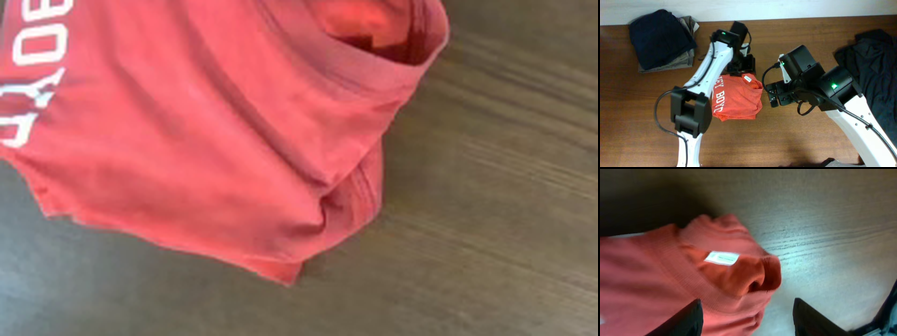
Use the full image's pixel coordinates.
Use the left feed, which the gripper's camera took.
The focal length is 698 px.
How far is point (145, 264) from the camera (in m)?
0.391
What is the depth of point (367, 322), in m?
0.378
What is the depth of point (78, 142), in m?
0.341
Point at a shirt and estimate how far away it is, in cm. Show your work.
Position in the image: (200, 78)
Endpoints: (7, 1), (415, 90)
Span in the image = √((415 - 7)² + (90 - 1)²) = 418 px
Real span ≈ 21.1 cm
Depth = focal length · real span / span in the image = 698 · 21.1 / 418 = 35.2 cm
